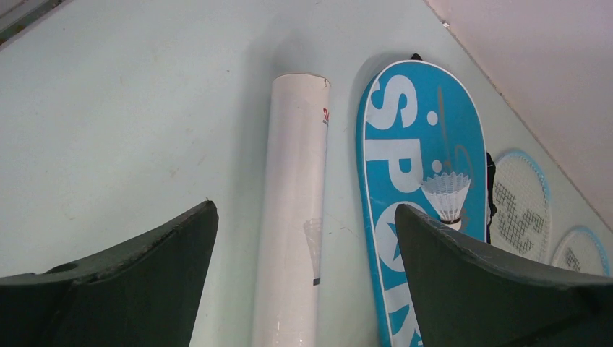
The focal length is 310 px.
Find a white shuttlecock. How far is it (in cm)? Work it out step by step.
Position in the image: (445, 187)
Opposite edges: (424, 194), (463, 202)
Apparent size = √((463 − 424)² + (202 − 194)²) = 40 px
Actual size ≈ 5.1 cm
Depth = focal length × actual size ÷ apparent size = 310 × 5.1 ÷ 40 = 39.5 cm
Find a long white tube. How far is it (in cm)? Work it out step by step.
Position in the image: (290, 238)
Opposite edges: (263, 209), (322, 213)
Apparent size = √((322 − 263)² + (213 − 209)²) = 59 px
Actual size ≈ 5.8 cm
Depth = focal length × actual size ÷ apparent size = 310 × 5.8 ÷ 59 = 30.5 cm
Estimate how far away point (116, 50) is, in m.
0.302
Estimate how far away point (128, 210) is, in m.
0.290
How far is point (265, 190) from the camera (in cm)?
31.5
